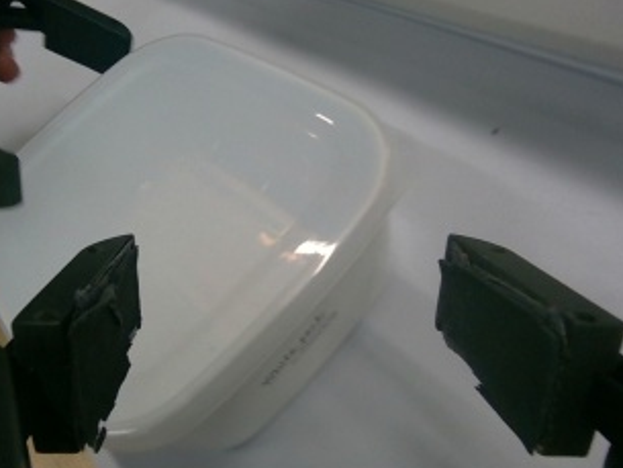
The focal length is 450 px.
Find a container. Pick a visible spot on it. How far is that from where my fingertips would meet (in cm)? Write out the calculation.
Where the fingertips would meet: pixel (285, 262), depth ≈ 11.2 cm
Container: pixel (207, 197), depth ≈ 12.9 cm
Forward = object depth - fingertip depth = 12.9 - 11.2 = 1.7 cm
Right of the fingertips ≈ -2.1 cm
Down from the fingertips ≈ -1.8 cm
Straight-line distance = sqrt(forward^2 + right^2 + down^2) = sqrt(1.7^2 + (-2.1)^2 + (-1.8)^2) = 3.2 cm
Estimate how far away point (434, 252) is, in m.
0.162
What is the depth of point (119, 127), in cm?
15.7
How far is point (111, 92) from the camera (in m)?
0.167
